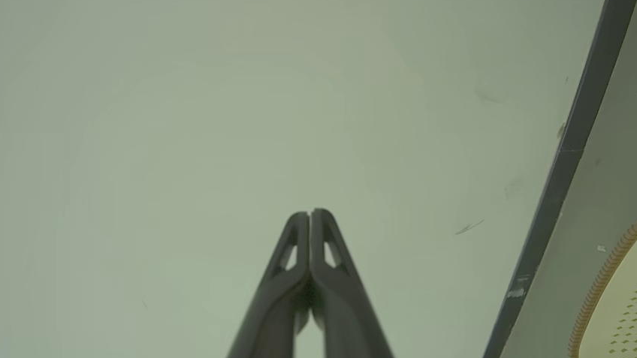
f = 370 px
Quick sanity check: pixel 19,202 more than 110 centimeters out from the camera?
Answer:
no
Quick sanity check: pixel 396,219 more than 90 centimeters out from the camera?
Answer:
no
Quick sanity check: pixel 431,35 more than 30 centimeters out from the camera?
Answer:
yes
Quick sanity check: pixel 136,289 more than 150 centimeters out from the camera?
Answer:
no
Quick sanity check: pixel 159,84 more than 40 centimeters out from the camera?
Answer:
yes
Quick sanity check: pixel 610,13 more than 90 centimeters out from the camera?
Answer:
no
